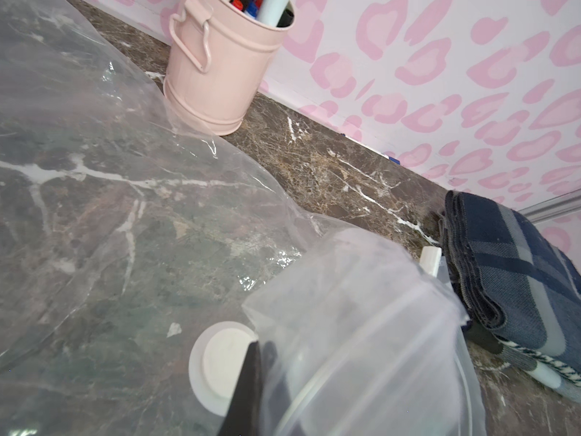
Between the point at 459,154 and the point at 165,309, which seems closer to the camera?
the point at 165,309

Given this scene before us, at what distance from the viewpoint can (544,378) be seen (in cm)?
41.1

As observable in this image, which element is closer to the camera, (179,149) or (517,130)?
(179,149)

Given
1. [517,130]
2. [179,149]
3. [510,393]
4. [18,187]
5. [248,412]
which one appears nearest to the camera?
[248,412]

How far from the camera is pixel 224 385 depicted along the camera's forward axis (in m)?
0.171

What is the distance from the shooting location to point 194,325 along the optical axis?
0.177 metres

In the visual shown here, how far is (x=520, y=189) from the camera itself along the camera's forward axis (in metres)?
0.621

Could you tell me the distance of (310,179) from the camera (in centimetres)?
32.0

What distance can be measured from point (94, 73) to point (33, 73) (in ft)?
0.146

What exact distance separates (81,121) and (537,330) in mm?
518

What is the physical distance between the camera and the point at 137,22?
266mm

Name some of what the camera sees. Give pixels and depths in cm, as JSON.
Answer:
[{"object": "white valve disc", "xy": [224, 358], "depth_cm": 17.8}]

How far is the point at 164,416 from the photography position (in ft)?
0.482

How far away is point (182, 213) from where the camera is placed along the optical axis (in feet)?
0.670

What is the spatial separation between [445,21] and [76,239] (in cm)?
44.2

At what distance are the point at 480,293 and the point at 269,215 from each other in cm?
30.3

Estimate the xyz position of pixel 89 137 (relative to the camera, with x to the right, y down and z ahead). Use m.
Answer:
(-0.166, -0.063, 0.183)

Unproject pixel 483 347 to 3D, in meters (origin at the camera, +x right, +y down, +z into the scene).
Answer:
(0.263, 0.167, 0.370)
